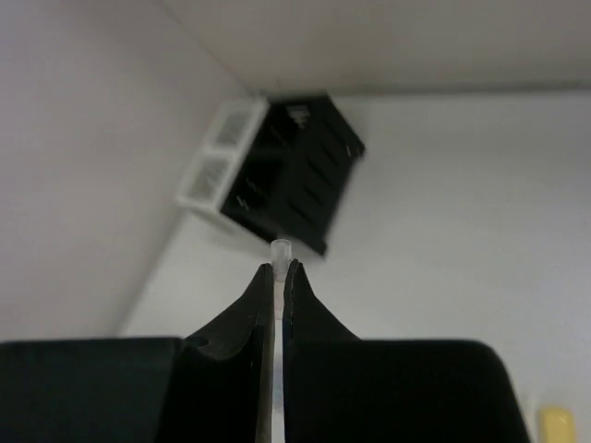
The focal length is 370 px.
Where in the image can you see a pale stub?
[280,249]

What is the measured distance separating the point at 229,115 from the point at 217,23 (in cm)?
21.4

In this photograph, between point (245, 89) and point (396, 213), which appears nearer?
point (396, 213)

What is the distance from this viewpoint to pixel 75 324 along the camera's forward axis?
0.692 metres

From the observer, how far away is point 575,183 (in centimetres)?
38.1

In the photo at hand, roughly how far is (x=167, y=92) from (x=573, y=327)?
2.443 ft

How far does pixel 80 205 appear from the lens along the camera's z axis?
0.661 meters

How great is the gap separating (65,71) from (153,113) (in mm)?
159

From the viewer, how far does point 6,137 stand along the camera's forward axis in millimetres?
569

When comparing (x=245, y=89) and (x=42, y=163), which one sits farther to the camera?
(x=245, y=89)

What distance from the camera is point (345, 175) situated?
534mm

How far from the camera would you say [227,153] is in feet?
1.784

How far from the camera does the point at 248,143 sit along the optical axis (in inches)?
20.73

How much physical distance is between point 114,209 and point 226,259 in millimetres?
256

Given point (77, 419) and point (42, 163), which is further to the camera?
point (42, 163)

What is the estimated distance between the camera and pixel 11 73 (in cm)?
56.0

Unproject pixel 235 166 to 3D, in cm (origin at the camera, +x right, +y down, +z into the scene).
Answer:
(-8.8, -8.2, 51.9)

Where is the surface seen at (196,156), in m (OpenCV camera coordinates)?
(-0.222, -0.148, 0.799)
